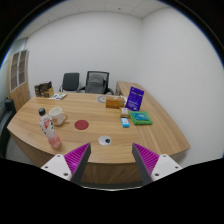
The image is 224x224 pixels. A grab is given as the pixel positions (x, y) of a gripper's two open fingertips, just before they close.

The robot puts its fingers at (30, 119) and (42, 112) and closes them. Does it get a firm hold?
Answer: No

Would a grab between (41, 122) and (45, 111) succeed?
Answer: Yes

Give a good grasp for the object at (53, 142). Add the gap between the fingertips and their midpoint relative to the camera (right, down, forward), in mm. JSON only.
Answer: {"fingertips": [[36, 120], [50, 112]], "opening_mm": 73, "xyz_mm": [-267, 19, 262]}

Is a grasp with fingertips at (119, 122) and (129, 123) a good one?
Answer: Yes

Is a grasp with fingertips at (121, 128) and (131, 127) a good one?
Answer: No

